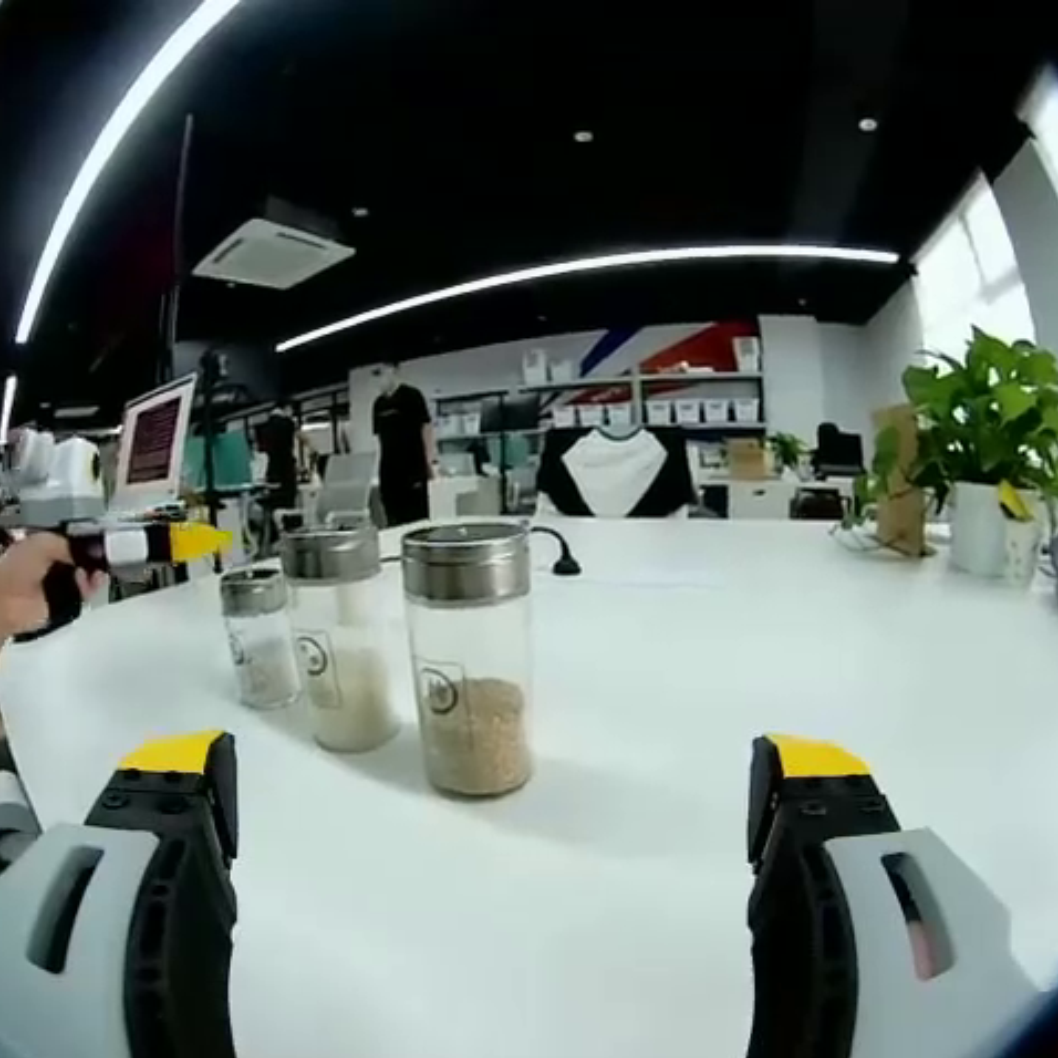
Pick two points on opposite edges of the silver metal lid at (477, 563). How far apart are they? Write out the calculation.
Physical size ≈ 5.0 cm
Opposite edges: (403, 563), (527, 563)
Size in the image = 527 - 403 = 124 px
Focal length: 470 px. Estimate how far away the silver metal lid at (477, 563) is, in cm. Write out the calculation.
Depth = focal length * physical size / size in the image = 470 * 5.0 / 124 = 19.0 cm
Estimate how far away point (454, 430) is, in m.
5.679
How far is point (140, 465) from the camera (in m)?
0.770
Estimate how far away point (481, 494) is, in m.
4.309
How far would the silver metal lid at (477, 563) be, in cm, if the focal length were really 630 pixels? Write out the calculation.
Depth = focal length * physical size / size in the image = 630 * 5.0 / 124 = 25.4 cm
